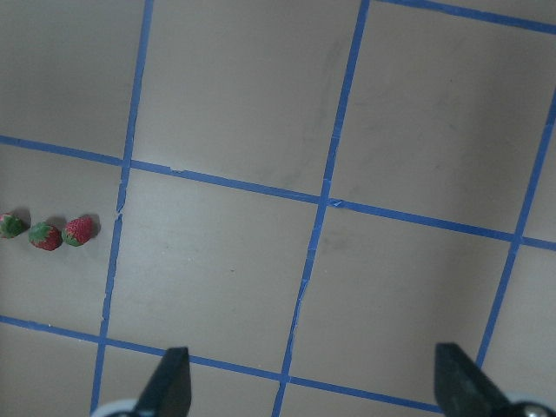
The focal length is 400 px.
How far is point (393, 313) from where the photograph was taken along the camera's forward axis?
50.8cm

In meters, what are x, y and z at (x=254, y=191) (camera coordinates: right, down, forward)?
(-0.030, -0.023, 0.497)

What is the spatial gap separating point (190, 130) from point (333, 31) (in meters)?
0.20

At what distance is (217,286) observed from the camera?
20.15 inches

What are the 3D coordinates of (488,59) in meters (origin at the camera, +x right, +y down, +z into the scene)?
(0.244, -0.175, 0.468)

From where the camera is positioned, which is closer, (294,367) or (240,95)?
(240,95)

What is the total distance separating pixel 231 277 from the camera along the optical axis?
0.51m

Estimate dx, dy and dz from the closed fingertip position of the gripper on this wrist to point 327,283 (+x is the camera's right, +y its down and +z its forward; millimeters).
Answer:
(49, 35, 346)

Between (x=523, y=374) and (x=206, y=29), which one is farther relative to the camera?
(x=523, y=374)

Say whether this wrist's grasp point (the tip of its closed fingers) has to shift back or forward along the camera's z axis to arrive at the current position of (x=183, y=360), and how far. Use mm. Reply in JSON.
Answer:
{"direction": "back", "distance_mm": 24}

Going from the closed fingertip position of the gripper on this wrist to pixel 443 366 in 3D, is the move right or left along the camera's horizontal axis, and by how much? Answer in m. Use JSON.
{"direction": "right", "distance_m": 0.044}

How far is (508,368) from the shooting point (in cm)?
51.1

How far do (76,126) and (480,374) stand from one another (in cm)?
50.8

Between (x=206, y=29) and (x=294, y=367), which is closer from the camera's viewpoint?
(x=206, y=29)

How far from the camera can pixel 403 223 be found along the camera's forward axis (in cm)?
49.5

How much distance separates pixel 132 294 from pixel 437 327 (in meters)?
0.39

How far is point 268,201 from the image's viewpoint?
1.631 ft

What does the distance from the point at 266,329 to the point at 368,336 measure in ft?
0.43

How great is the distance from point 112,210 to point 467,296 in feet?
1.50

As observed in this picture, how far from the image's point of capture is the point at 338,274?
0.51 metres

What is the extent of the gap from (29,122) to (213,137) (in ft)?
0.75

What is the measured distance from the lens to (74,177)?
501mm

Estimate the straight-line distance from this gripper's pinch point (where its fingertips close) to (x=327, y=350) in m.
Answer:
0.38

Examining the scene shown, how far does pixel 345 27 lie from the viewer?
1.541 ft

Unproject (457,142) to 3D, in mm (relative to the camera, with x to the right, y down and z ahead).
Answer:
(213, -80, 481)
